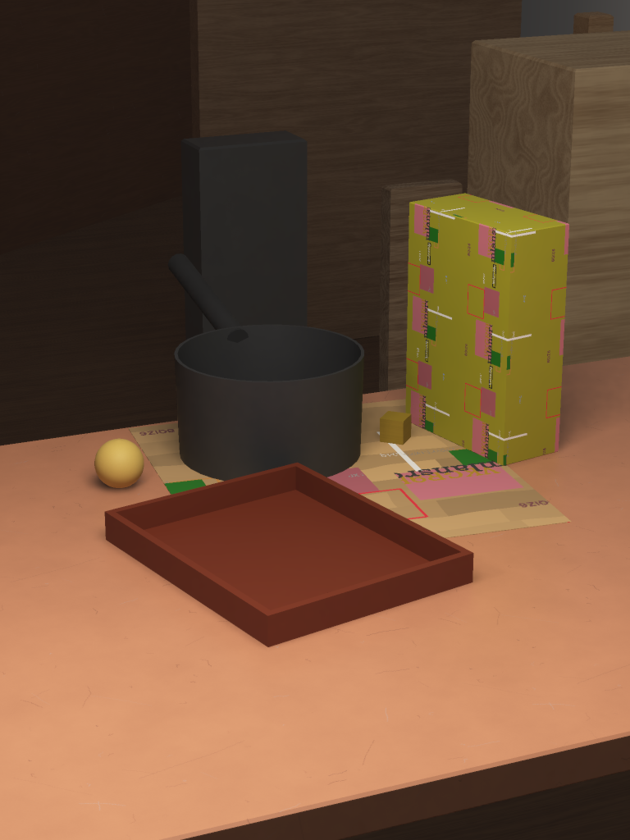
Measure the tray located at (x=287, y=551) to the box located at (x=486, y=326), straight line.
Approximately 1.0 feet.
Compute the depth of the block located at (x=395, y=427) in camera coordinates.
Approximately 5.5 feet.
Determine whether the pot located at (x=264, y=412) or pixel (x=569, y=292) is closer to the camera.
The pot located at (x=264, y=412).
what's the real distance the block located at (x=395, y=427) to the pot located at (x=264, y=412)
Approximately 0.5 feet.
